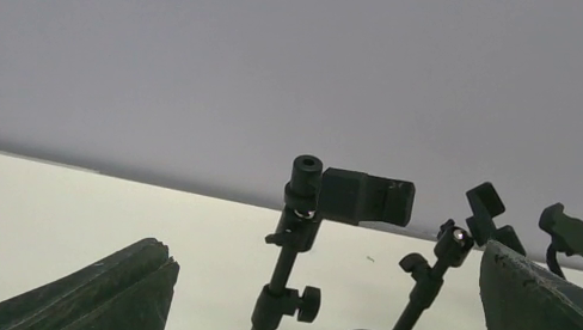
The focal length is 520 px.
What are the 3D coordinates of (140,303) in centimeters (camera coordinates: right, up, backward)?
(-3.6, -3.4, -12.7)

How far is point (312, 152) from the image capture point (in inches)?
28.00

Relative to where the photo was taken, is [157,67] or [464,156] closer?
[157,67]

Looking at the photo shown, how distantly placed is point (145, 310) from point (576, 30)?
0.682 meters

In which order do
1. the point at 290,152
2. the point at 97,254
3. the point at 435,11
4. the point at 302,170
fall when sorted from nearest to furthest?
the point at 302,170 < the point at 97,254 < the point at 435,11 < the point at 290,152

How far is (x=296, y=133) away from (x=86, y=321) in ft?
1.963

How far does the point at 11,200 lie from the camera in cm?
59.9

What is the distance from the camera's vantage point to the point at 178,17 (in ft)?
1.995

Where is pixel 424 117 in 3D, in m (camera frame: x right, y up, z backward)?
(0.182, 0.064, -0.694)

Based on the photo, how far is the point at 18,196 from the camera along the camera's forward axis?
1.993ft

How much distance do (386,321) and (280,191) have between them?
23.9 centimetres

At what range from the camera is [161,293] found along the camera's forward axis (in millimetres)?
142

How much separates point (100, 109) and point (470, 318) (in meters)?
0.540

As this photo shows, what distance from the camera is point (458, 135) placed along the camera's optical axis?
0.710 meters

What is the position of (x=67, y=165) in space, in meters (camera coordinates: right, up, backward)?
(-0.286, -0.002, -0.695)

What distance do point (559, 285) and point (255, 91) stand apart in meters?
0.581

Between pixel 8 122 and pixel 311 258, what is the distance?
40.5 centimetres

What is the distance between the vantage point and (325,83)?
0.659 metres

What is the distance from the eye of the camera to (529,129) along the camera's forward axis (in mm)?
713

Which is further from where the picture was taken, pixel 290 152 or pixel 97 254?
pixel 290 152

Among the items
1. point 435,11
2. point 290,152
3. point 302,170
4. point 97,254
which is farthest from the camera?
point 290,152

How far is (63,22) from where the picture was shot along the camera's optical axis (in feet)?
1.981
